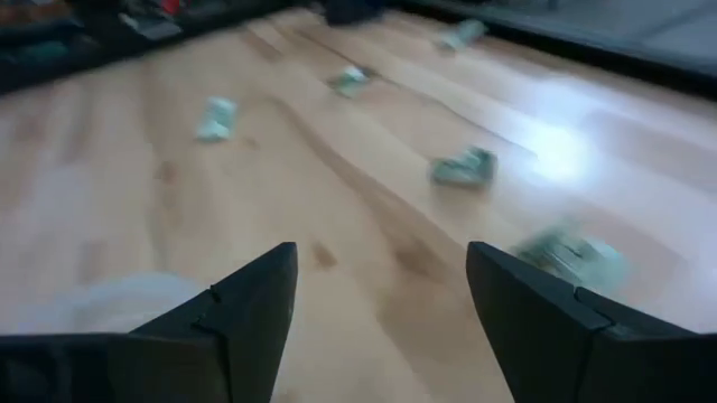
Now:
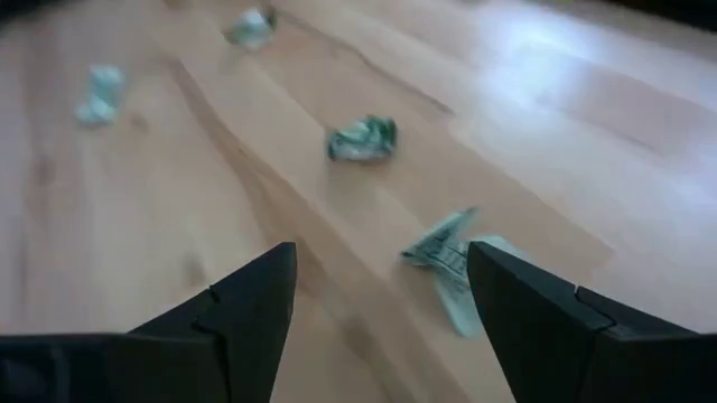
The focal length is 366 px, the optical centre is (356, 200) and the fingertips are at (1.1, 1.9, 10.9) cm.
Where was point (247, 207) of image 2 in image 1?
[365, 213]
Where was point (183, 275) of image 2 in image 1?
[314, 260]
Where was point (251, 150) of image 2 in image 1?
[362, 171]
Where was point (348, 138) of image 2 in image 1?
[461, 164]
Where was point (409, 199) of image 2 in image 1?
[509, 215]
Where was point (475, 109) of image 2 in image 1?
[555, 154]
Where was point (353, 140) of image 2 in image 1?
[465, 166]
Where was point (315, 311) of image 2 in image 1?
[440, 293]
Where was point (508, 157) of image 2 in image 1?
[589, 190]
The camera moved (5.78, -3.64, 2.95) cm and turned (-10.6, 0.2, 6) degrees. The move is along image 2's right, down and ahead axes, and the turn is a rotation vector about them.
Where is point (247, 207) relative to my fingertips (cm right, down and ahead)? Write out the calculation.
Match in image 1: (365, 213)
Lens distortion: small
With the camera's turn undone = (365, 213) rotated by (10.6, -0.2, -6) degrees = (362, 144)
Parallax in x = 362 - 247 = 115 px
Pixels from centre = 362 - 356 = 6 px
Depth = (focal length × move right - pixels from centre × move ahead) / parallax = (366 × 5.78 - 6 × 2.95) / 115 = (2115.48 - 17.7) / 115 = 2097.78 / 115 = 18.2 cm
Right of the camera = (x - centre x) × depth / focal length = (247 - 356) × 18.2 / 366 = -5.4 cm
Down from the camera = (y - centre y) × depth / focal length = (207 - 200) × 18.2 / 366 = 0.3 cm
From the fingertips = (right, down, depth) - fingertips = (-5.4, 0.3, 18.2) - (1.1, 1.9, 10.9) = (-6.5, -1.6, 7.3) cm
If I closed now, would that point be between the fingertips? no
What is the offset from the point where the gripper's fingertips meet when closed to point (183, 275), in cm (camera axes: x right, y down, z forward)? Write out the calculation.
Match in image 1: (314, 260)
Lens distortion: small
With the camera's turn undone = (314, 260) rotated by (10.6, -0.2, -6) degrees = (316, 196)
Parallax in x = 316 - 183 = 133 px
Pixels from centre = 316 - 356 = -40 px
Depth = (focal length × move right - pixels from centre × move ahead) / parallax = (366 × 5.78 - (-40) × 2.95) / 133 = (2115.48 - (-118)) / 133 = 2233.48 / 133 = 16.8 cm
Right of the camera = (x - centre x) × depth / focal length = (183 - 356) × 16.8 / 366 = -7.9 cm
Down from the camera = (y - centre y) × depth / focal length = (275 - 200) × 16.8 / 366 = 3.4 cm
From the fingertips = (right, down, depth) - fingertips = (-7.9, 3.4, 16.8) - (1.1, 1.9, 10.9) = (-9.0, 1.5, 5.9) cm
If I closed now, would that point be between the fingertips? no
